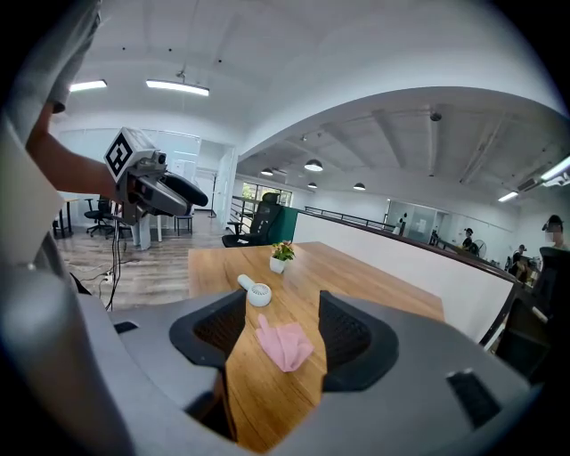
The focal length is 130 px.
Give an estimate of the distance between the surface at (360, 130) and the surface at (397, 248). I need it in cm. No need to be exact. Roughly 392 cm
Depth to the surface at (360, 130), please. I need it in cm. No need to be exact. Roughly 302 cm
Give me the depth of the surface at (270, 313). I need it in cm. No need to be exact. Roughly 36 cm
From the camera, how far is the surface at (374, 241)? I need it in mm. Roughly 833 mm
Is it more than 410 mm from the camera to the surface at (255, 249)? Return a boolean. True
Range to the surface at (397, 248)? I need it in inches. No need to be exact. Roughly 28 in
